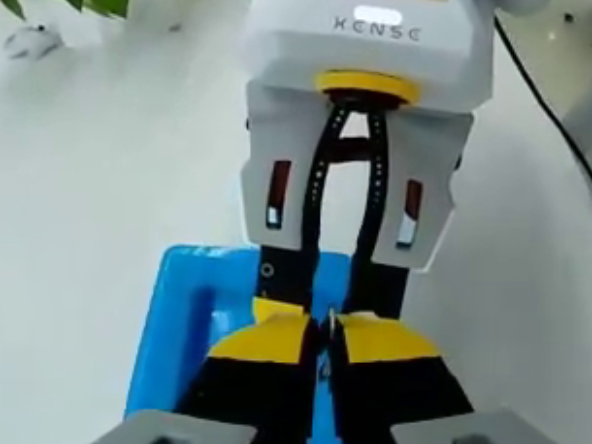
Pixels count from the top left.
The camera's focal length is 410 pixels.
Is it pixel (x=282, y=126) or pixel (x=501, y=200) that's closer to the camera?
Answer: Pixel (x=282, y=126)
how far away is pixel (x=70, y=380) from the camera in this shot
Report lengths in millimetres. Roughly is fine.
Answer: 262 millimeters
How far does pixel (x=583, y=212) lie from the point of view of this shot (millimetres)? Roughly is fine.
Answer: 303 millimeters
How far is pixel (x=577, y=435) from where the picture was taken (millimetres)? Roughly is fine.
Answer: 204 millimeters
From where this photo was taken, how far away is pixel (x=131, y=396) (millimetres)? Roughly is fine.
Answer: 207 millimeters
